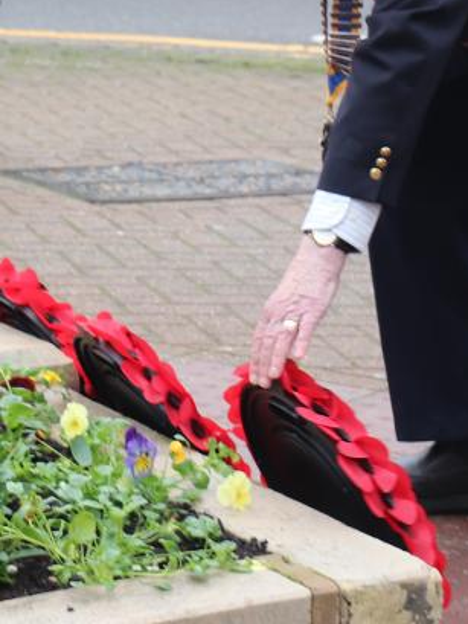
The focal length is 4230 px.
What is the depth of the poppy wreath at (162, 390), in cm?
715.1
